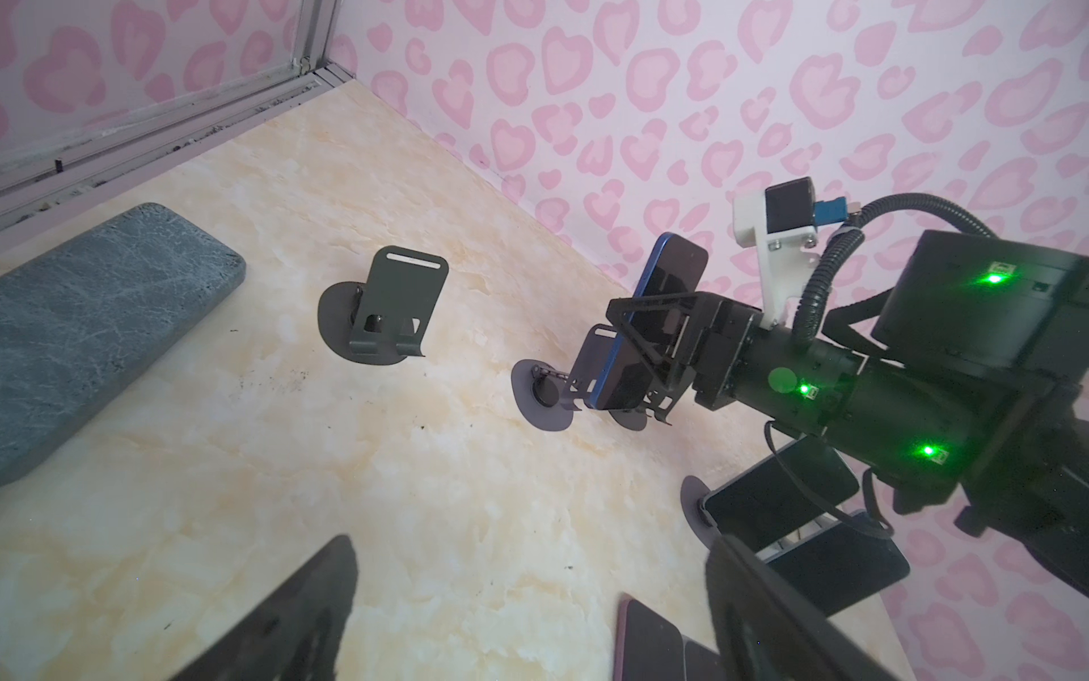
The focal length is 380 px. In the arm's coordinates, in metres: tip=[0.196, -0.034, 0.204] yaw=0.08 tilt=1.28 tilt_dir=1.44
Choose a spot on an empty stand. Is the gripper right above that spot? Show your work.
Empty stand: pixel (392, 313)
Spot straight below the gripper: (317, 649)
Offset right in the picture ≈ -0.025 m (measured parallel to the ground, though from here the point appears right of the landing spot)
Offset up in the picture ≈ 0.189 m
Picture right, in the arm's axes = (cos(yaw), sin(yaw)) = (cos(0.08), sin(0.08)) = (0.997, 0.080)
Picture up, in the arm's axes = (-sin(yaw), cos(yaw)) = (-0.080, 0.997)
Move = offset right · picture right + offset up · picture up = -0.025 · (0.997, 0.080) + 0.189 · (-0.080, 0.997) = (-0.040, 0.186) m
New position = tip + move = (0.196, -0.034) + (-0.040, 0.186) = (0.156, 0.152) m
Distance to move = √((-0.040)² + 0.186²) = 0.190 m
Lined up (within 0.02 m)? 0.190 ≥ 0.02, so no
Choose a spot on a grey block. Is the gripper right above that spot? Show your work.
Grey block: pixel (89, 319)
Spot straight below the gripper: (317, 649)
Offset right in the picture ≈ -0.166 m
Offset up in the picture ≈ 0.121 m
Picture right, in the arm's axes = (cos(yaw), sin(yaw)) = (cos(0.08), sin(0.08)) = (0.997, 0.080)
Picture up, in the arm's axes = (-sin(yaw), cos(yaw)) = (-0.080, 0.997)
Move = offset right · picture right + offset up · picture up = -0.166 · (0.997, 0.080) + 0.121 · (-0.080, 0.997) = (-0.175, 0.107) m
New position = tip + move = (0.196, -0.034) + (-0.175, 0.107) = (0.021, 0.073) m
Distance to move = √((-0.175)² + 0.107²) = 0.205 m
Lined up (within 0.02 m)? 0.205 ≥ 0.02, so no
